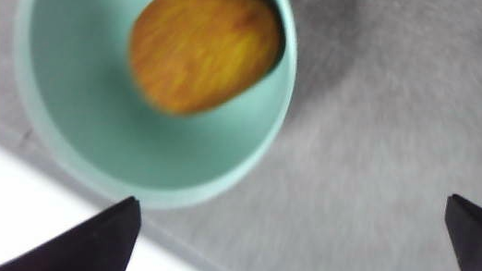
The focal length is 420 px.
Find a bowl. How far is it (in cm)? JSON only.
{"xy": [82, 73], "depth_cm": 19.8}
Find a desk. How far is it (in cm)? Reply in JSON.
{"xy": [433, 73], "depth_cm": 19.9}
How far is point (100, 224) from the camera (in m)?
0.103
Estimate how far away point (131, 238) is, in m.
0.118
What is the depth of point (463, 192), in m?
0.205
